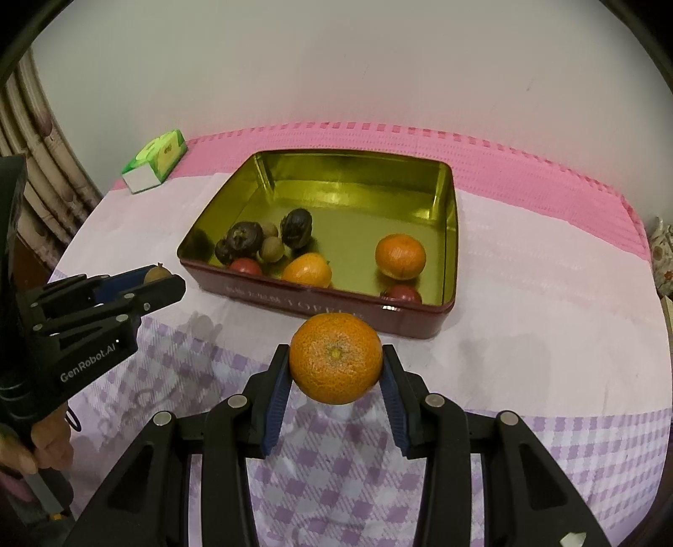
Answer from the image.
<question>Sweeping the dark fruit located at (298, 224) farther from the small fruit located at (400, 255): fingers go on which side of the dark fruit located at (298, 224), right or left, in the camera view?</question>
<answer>Right.</answer>
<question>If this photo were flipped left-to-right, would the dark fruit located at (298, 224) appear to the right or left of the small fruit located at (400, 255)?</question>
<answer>Right.</answer>
